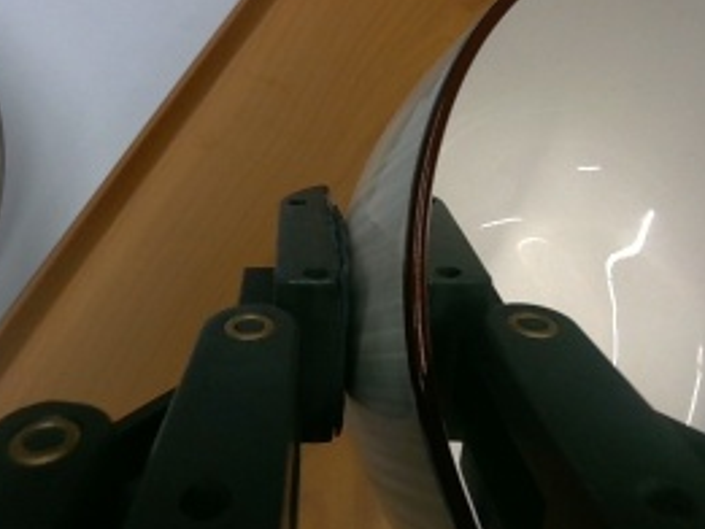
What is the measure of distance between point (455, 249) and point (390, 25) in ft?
0.622

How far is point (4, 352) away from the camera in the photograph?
0.647 ft

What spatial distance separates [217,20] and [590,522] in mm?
242

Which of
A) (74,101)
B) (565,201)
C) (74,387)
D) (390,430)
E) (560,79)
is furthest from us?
(74,101)

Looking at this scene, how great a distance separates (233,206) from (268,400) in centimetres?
17.3

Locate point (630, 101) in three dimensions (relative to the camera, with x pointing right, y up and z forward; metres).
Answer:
(0.066, 0.039, 0.142)

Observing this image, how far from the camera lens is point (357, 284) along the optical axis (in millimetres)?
95

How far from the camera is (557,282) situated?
6.45 inches

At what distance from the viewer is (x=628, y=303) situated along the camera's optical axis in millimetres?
165

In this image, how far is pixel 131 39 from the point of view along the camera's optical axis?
234 mm

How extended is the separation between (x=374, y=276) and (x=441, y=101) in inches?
1.12

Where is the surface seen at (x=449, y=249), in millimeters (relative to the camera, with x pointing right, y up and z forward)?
(15, 2, 92)

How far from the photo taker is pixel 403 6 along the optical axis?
0.256 meters

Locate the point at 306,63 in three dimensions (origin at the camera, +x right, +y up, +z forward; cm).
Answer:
(-1.9, 8.4, 24.3)

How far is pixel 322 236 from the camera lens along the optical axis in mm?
97

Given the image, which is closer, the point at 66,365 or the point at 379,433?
the point at 379,433

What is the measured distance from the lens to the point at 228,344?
7.2 cm

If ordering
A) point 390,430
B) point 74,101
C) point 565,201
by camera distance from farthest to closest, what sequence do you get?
point 74,101 > point 565,201 > point 390,430

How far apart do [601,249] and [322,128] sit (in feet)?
0.398

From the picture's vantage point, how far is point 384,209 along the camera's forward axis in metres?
0.093

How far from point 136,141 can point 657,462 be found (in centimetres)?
20.2

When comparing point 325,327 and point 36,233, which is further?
point 36,233
